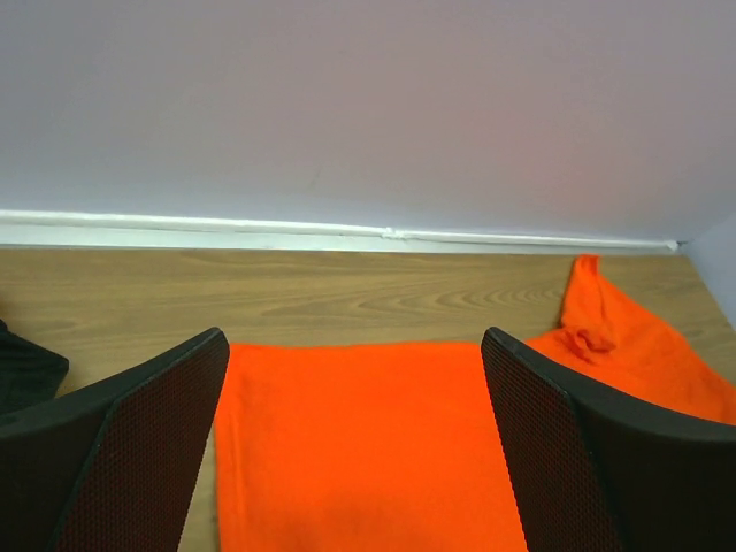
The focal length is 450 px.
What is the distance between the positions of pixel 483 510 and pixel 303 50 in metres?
0.398

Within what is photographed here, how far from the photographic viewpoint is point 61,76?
0.298m

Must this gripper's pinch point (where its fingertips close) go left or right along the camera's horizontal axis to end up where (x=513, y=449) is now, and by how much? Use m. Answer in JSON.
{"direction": "right", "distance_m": 0.044}

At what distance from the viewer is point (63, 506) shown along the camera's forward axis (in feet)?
0.234

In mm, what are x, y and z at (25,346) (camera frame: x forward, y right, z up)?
(309, -239, -45)

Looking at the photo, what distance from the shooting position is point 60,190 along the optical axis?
38.0 cm

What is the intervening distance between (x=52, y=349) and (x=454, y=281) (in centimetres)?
38.9

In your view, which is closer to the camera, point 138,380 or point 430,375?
point 138,380

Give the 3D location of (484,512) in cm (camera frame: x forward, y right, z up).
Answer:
(38.9, 9.9, -20.1)

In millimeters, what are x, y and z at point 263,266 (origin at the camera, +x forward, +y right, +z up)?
(444, -106, 15)

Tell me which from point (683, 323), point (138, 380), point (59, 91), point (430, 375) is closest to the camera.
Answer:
point (138, 380)

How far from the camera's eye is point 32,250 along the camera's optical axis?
1.232ft

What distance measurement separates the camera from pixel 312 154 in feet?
1.338

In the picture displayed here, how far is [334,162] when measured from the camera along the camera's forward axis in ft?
1.386

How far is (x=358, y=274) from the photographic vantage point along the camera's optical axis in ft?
1.568

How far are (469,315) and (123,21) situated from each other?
1.310 feet

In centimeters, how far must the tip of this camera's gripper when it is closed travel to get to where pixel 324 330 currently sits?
28.5

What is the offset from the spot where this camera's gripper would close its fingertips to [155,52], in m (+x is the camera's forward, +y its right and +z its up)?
(0.147, -0.137, 0.171)

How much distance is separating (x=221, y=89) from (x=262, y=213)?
0.492ft

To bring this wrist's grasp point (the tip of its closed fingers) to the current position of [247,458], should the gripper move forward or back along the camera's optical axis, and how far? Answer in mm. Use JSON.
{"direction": "forward", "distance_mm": 197}

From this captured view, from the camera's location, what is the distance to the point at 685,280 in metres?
0.686

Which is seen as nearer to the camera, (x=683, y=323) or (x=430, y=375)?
(x=430, y=375)

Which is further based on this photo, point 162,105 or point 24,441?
point 162,105

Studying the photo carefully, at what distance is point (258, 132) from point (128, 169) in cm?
11.5

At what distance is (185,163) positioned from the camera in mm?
385

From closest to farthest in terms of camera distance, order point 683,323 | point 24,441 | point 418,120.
point 24,441, point 418,120, point 683,323

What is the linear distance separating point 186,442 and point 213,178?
33.4cm
